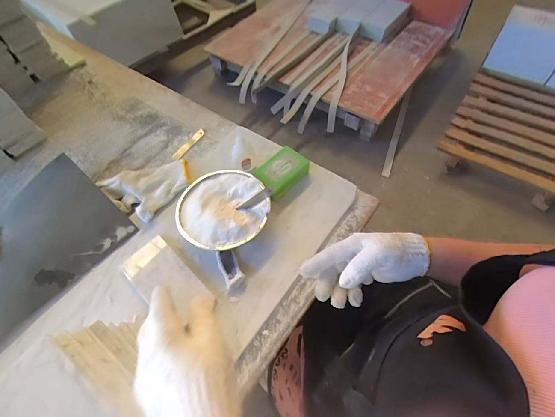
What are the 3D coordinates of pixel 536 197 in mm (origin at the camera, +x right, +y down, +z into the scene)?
(1200, -52, 1444)

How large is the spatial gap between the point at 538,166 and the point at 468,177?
1.027ft

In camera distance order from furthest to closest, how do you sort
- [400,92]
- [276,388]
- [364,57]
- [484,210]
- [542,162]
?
1. [364,57]
2. [400,92]
3. [484,210]
4. [542,162]
5. [276,388]

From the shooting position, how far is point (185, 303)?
1.467 feet

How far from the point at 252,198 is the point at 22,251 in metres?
0.364

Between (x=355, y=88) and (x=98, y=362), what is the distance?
1.891m

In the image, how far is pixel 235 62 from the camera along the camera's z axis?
6.162 ft

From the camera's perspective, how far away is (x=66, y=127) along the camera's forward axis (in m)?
0.666

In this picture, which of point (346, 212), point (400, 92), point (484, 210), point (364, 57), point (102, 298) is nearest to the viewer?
point (102, 298)

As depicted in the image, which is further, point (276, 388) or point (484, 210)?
point (484, 210)

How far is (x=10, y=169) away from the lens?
62.3cm

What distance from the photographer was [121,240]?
1.699 ft

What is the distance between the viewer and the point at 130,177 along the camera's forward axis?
21.95 inches

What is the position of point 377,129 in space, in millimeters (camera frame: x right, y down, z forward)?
(587, -459, 1826)

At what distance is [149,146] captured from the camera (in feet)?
2.093

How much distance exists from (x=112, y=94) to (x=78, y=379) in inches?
24.70

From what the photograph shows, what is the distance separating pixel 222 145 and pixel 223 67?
1451 mm

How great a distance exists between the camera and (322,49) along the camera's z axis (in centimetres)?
245.6

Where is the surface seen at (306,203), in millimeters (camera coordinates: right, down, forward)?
(51, -9, 547)

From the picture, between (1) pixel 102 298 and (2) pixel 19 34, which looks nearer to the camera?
(1) pixel 102 298

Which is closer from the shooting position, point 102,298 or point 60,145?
point 102,298

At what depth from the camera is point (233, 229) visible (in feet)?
1.531
